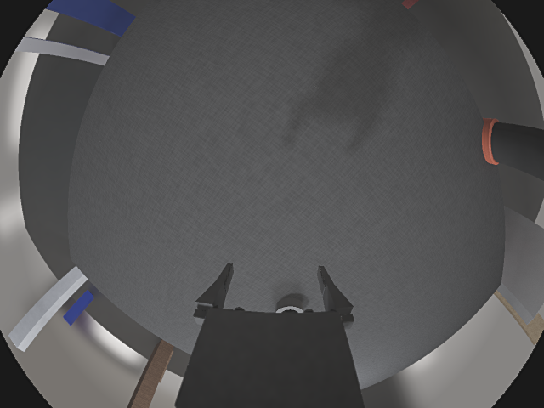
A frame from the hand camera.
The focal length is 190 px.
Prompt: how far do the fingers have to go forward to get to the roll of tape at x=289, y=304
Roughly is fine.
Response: About 89 mm, forward only.

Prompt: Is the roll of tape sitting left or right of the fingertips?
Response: Easy: right.

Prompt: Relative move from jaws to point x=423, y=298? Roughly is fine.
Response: I'd say 343 mm right, 208 mm down and 102 mm forward.

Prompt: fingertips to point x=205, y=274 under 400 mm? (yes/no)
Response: yes

